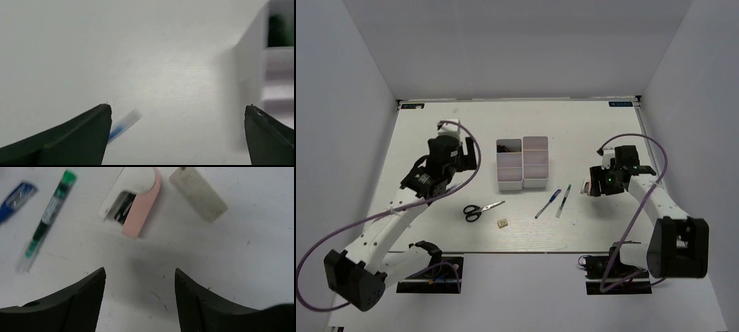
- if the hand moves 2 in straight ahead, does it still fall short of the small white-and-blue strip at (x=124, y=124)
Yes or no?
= Yes
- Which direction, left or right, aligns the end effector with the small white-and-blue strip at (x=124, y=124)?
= left
